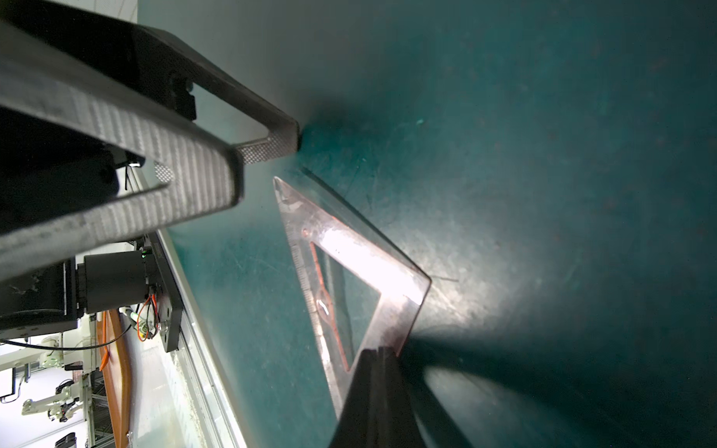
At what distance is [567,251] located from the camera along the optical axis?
6.5cm

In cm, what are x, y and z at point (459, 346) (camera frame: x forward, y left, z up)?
(8.4, -3.3, -3.7)

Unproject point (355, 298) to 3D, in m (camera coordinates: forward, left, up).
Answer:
(0.112, 0.001, -0.030)

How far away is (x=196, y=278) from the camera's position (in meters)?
0.243

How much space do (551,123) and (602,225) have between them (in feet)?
0.087

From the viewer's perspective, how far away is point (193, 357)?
247mm

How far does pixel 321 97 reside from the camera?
0.126m

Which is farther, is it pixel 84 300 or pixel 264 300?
pixel 84 300

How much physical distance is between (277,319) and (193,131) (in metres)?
0.113

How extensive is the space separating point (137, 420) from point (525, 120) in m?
0.628

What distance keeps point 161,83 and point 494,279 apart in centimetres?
15.4

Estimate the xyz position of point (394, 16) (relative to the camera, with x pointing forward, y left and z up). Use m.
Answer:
(0.098, -0.014, 0.073)

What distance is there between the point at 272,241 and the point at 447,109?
115 mm

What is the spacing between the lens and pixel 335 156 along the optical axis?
0.119 meters

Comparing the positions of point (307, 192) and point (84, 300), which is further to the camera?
point (84, 300)

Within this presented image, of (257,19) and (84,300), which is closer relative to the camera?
(257,19)

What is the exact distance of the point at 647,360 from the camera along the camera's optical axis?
5.6cm

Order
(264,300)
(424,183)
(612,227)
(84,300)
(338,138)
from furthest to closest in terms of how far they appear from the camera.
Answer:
(84,300), (264,300), (338,138), (424,183), (612,227)

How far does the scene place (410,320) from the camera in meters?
0.094

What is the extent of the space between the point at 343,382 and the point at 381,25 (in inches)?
5.54

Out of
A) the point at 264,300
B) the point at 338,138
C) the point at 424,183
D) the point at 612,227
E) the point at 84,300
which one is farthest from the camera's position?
the point at 84,300

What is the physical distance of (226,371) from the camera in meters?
0.200

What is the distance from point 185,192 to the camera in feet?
0.227
